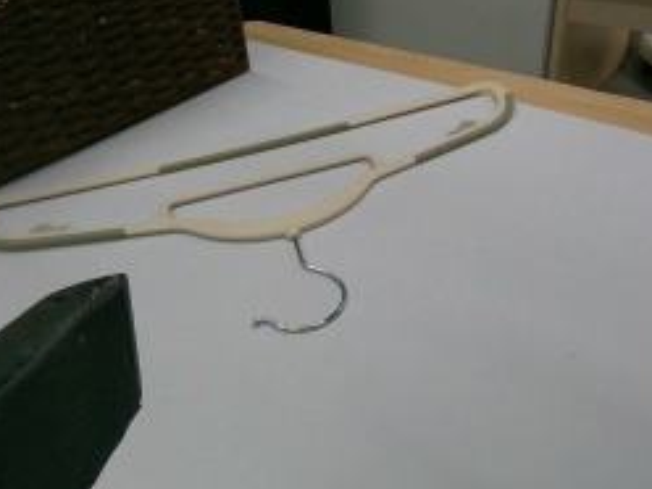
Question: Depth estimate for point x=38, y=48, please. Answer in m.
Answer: 0.43

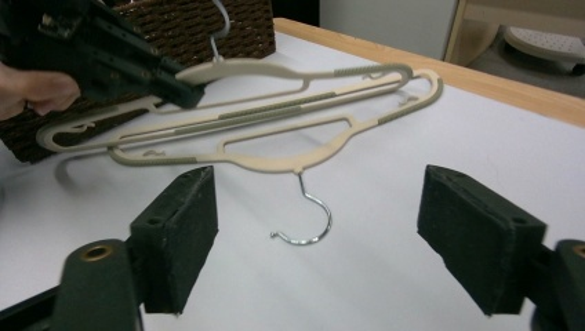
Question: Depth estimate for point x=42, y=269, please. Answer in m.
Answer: 0.24

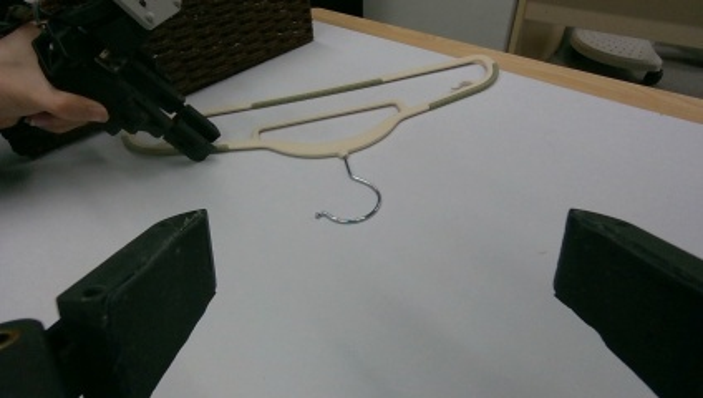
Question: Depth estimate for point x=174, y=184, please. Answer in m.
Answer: 0.31

